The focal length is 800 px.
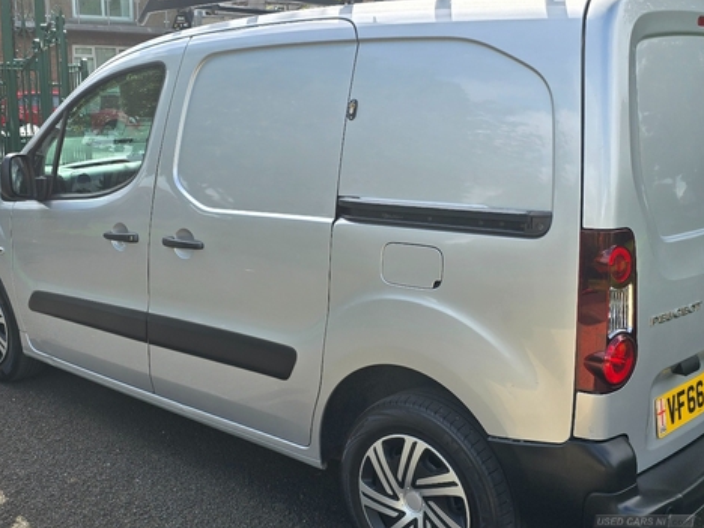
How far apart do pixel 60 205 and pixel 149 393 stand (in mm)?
1061

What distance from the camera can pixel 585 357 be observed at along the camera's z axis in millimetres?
2310

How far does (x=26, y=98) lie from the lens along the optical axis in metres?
9.66

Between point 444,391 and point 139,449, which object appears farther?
point 139,449

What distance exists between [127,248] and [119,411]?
121cm

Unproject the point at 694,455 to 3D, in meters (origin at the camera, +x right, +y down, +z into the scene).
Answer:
(1.12, 0.63, 2.66)

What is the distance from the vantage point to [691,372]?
105 inches

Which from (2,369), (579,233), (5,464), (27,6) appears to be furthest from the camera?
(27,6)

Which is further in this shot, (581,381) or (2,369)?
(2,369)

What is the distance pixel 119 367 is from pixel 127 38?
1177 inches

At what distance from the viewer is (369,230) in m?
2.72

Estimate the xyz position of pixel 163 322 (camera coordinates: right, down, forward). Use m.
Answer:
(-0.82, 0.26, 3.47)

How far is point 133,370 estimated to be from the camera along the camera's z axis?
3.72 m

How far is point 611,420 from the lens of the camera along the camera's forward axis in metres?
2.36

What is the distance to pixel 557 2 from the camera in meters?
2.41

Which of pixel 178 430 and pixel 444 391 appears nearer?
pixel 444 391

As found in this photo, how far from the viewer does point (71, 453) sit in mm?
3844

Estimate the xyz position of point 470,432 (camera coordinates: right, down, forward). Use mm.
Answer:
(374, 535, 2553)

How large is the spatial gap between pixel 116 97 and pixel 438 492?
95.7 inches

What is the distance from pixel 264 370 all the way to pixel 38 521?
1.13m

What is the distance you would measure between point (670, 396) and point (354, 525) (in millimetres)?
1205

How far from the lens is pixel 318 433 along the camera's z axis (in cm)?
303

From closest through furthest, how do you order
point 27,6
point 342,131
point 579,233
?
point 579,233 < point 342,131 < point 27,6
